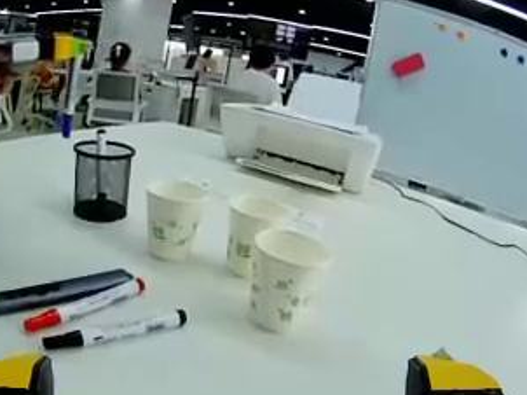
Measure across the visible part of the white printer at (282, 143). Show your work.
True span ≈ 41.1 cm
Opposite edges: (223, 129), (374, 165)
Apparent span = √((374 − 223)² + (165 − 129)²) = 155 px
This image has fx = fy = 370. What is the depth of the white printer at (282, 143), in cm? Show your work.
Depth = focal length × true span ÷ apparent span = 370 × 41.1 ÷ 155 = 98.1 cm
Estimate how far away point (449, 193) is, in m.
1.09
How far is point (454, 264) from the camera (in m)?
0.57
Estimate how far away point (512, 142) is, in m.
0.96
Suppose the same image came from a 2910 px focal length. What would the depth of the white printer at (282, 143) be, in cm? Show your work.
Depth = focal length × true span ÷ apparent span = 2910 × 41.1 ÷ 155 = 771.6 cm
